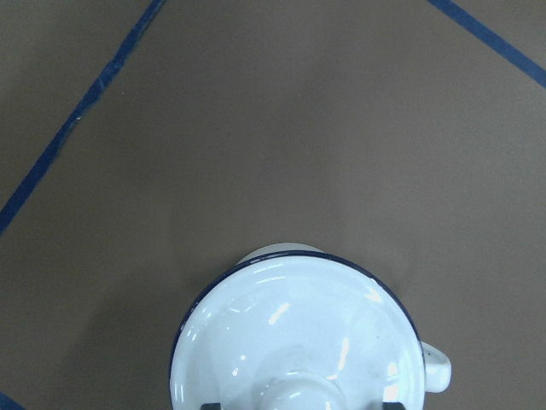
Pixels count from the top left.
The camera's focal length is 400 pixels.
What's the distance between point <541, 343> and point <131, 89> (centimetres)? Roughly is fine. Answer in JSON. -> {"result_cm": 33}
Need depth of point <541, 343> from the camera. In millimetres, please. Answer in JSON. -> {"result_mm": 268}
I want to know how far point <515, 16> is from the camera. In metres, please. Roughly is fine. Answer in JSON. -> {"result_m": 0.27}
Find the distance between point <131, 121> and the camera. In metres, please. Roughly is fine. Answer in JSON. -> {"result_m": 0.27}
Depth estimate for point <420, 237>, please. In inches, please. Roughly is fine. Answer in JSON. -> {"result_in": 11}
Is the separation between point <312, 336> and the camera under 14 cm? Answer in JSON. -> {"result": false}
